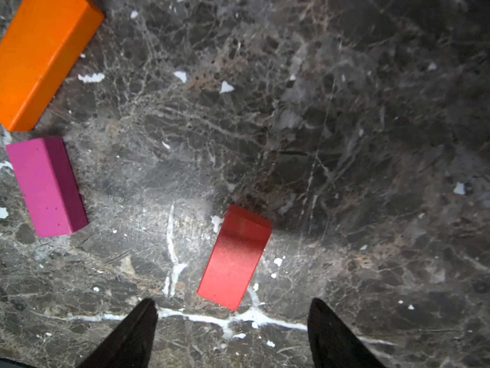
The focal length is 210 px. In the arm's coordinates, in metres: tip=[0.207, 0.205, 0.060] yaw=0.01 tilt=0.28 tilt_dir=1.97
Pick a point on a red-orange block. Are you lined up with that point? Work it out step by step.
Red-orange block: at (246, 231)
Spot straight below the gripper: (237, 262)
Error right in the picture ≈ 0.004 m
Error up in the picture ≈ 0.019 m
Picture right, in the arm's axes = (cos(yaw), sin(yaw)) = (cos(0.01), sin(0.01)) = (1.000, 0.010)
Picture up, in the arm's axes = (-sin(yaw), cos(yaw)) = (-0.010, 1.000)
Move = error right × picture right + error up × picture up = 0.004 × (1.000, 0.010) + 0.019 × (-0.010, 1.000) = (0.004, 0.019) m
New position = tip + move = (0.207, 0.205) + (0.004, 0.019) = (0.211, 0.224) m
Distance to move = √(0.004² + 0.019²) = 0.019 m
Lined up (within 0.02 m)? 0.019 < 0.02, so yes
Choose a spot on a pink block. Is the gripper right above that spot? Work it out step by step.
Pink block: at (39, 159)
Spot straight below the gripper: (237, 262)
Error right in the picture ≈ -0.127 m
Error up in the picture ≈ 0.058 m
Picture right, in the arm's axes = (cos(yaw), sin(yaw)) = (cos(0.01), sin(0.01)) = (1.000, 0.010)
Picture up, in the arm's axes = (-sin(yaw), cos(yaw)) = (-0.010, 1.000)
Move = error right × picture right + error up × picture up = -0.127 × (1.000, 0.010) + 0.058 × (-0.010, 1.000) = (-0.128, 0.057) m
New position = tip + move = (0.207, 0.205) + (-0.128, 0.057) = (0.079, 0.262) m
Distance to move = √((-0.128)² + 0.057²) = 0.140 m
Lined up (within 0.02 m)? 0.140 ≥ 0.02, so no
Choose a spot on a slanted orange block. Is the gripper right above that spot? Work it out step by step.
Slanted orange block: at (53, 26)
Spot straight below the gripper: (237, 262)
Error right in the picture ≈ -0.103 m
Error up in the picture ≈ 0.127 m
Picture right, in the arm's axes = (cos(yaw), sin(yaw)) = (cos(0.01), sin(0.01)) = (1.000, 0.010)
Picture up, in the arm's axes = (-sin(yaw), cos(yaw)) = (-0.010, 1.000)
Move = error right × picture right + error up × picture up = -0.103 × (1.000, 0.010) + 0.127 × (-0.010, 1.000) = (-0.104, 0.126) m
New position = tip + move = (0.207, 0.205) + (-0.104, 0.126) = (0.103, 0.331) m
Distance to move = √((-0.104)² + 0.126²) = 0.163 m
Lined up (within 0.02 m)? 0.163 ≥ 0.02, so no
